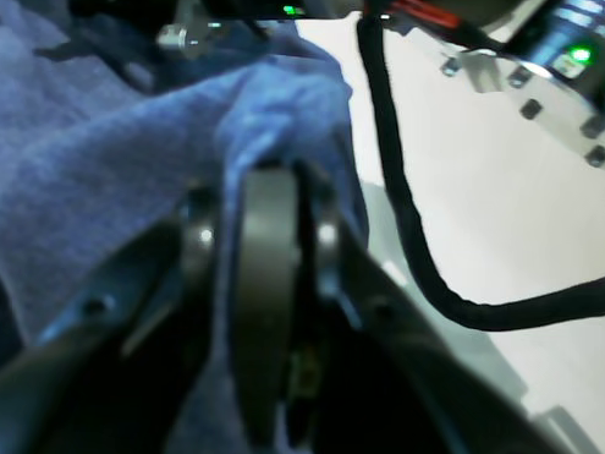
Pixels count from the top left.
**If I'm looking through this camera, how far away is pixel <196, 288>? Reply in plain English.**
Pixel <196, 288> sits 9cm from the camera.

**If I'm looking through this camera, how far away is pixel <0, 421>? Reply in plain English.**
Pixel <0, 421> sits 6cm from the camera.

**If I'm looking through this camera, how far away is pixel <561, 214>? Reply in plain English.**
Pixel <561, 214> sits 43cm from the camera.

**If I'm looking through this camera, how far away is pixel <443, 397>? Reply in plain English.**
Pixel <443, 397> sits 7cm from the camera.

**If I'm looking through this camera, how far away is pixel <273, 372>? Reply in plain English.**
Pixel <273, 372> sits 10cm from the camera.

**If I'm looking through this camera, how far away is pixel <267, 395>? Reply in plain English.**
Pixel <267, 395> sits 10cm from the camera.

